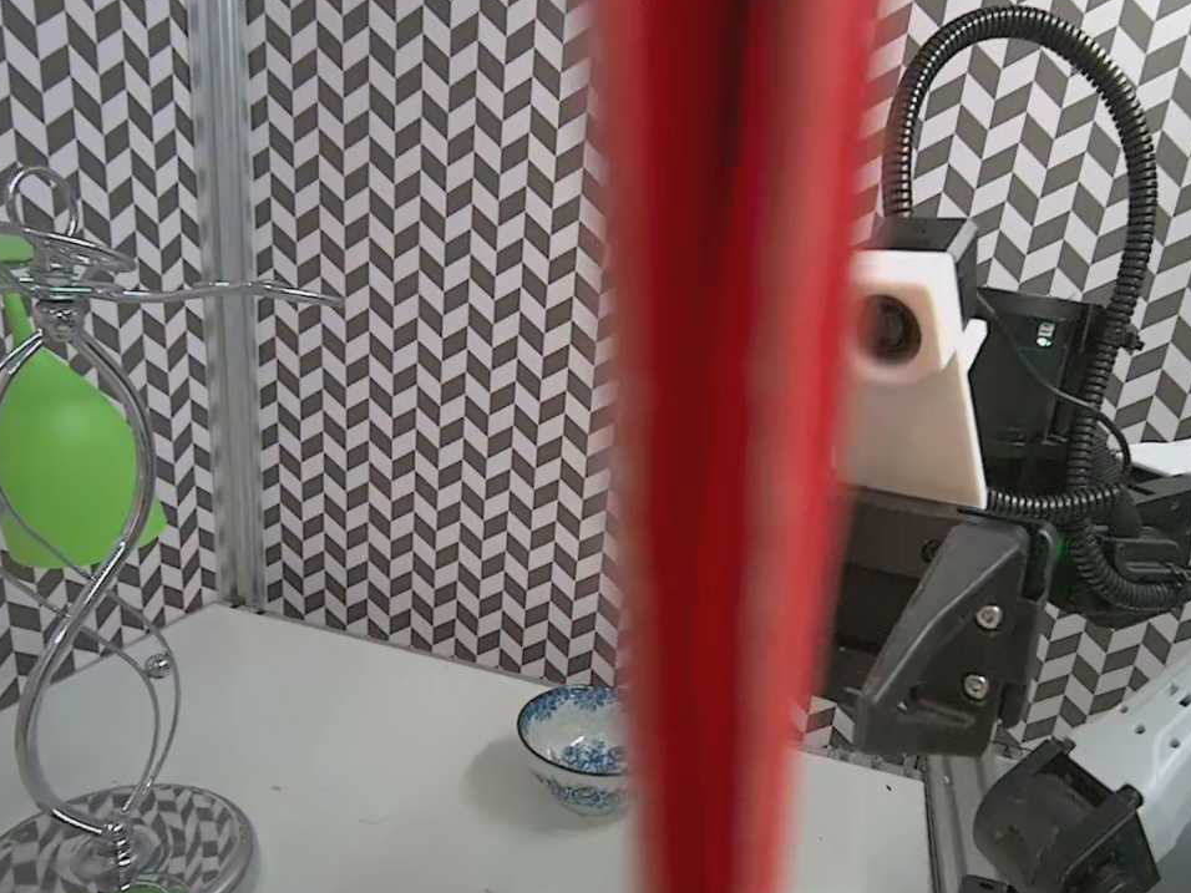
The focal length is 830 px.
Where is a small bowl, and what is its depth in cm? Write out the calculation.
Pixel: (568, 727)
Edges: (572, 685), (575, 811)
Span in pixels = sqrt((575 - 572)^2 + (811 - 685)^2) = 126 px
Real span ≈ 9.8 cm
Depth = focal length * real span / span in pixels = 830 * 9.8 / 126 = 64.6 cm
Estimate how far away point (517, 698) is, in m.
0.739
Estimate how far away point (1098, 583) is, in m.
0.344
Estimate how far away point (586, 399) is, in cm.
77.9
